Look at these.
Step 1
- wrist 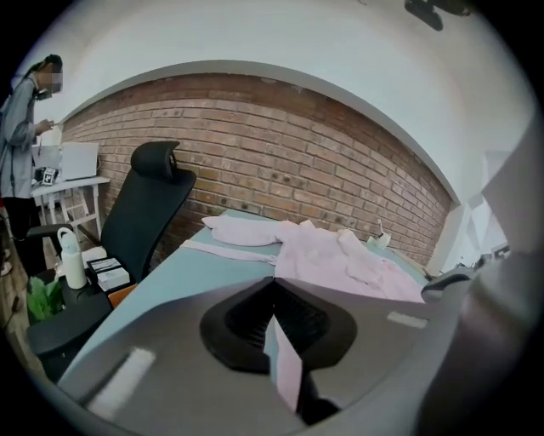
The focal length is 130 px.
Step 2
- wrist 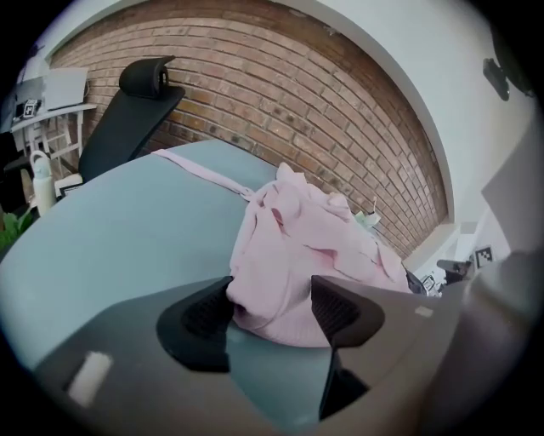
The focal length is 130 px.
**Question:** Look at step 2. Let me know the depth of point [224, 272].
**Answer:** The camera is 0.109 m from point [224, 272].

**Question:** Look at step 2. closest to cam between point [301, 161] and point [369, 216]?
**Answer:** The closer one is point [301, 161].

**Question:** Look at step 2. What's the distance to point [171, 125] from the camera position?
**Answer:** I'd say 0.429 m.

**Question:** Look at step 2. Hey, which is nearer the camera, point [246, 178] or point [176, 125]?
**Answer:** Pretty sure it's point [246, 178].

